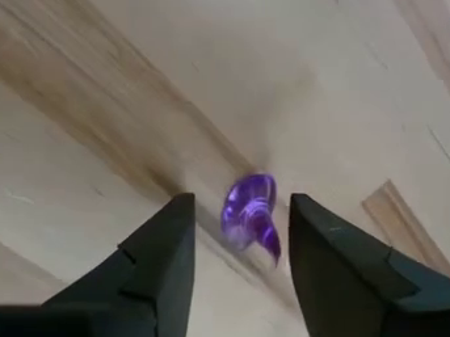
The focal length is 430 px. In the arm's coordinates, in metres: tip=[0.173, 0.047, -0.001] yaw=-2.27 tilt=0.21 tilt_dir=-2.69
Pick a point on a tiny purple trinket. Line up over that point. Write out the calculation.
Tiny purple trinket: at (252, 217)
Where the gripper would land: (241, 198)
Offset right in the picture ≈ 0.003 m
Offset up in the picture ≈ -0.005 m
Picture right, in the arm's axes = (cos(yaw), sin(yaw)) = (cos(-2.27), sin(-2.27)) = (-0.644, -0.765)
Picture up, in the arm's axes = (-sin(yaw), cos(yaw)) = (0.765, -0.644)
Move = offset right × picture right + offset up × picture up = 0.003 × (-0.644, -0.765) + (-0.005) × (0.765, -0.644) = (-0.006, 0.001) m
Target = tip + move = (0.173, 0.047) + (-0.006, 0.001) = (0.167, 0.048) m
Length of the move = √((-0.006)² + 0.001²) = 0.006 m
Lined up already (within 0.02 m)? 0.006 < 0.02, so yes
